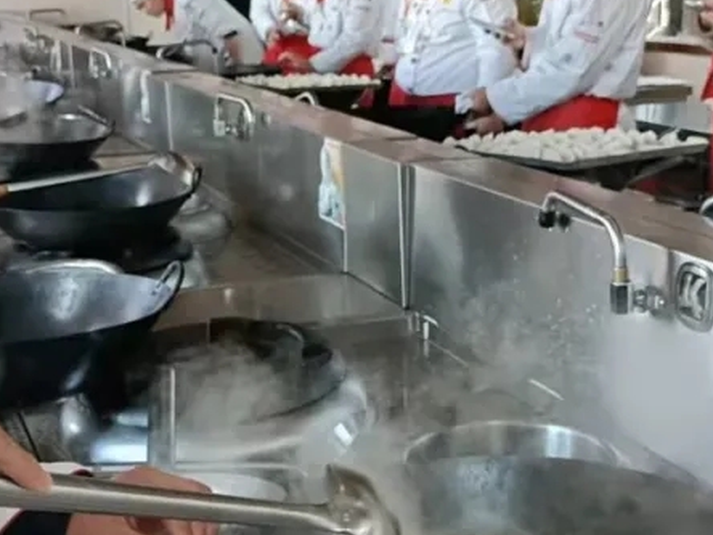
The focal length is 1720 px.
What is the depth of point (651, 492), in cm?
123.8
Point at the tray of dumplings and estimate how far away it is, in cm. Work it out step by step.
Location: (583, 148)
Opposite edges: (452, 143), (705, 148)
Size in pixels = √((705 - 452)² + (148 - 143)²) = 253 px
True size ≈ 47.2 cm
Distance = focal length × true size / size in pixels = 1720 × 47.2 / 253 = 320.9 cm
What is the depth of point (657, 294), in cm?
154.6
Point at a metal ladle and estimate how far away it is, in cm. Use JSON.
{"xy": [215, 508], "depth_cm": 105.1}
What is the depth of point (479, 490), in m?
1.324
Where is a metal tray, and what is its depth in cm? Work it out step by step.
Location: (604, 159)
Opposite edges: (458, 143), (707, 151)
Size in pixels = √((707 - 458)² + (151 - 143)²) = 249 px
True size ≈ 45.8 cm
Distance = focal length × true size / size in pixels = 1720 × 45.8 / 249 = 316.4 cm
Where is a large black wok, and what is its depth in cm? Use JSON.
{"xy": [570, 530], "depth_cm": 129.9}
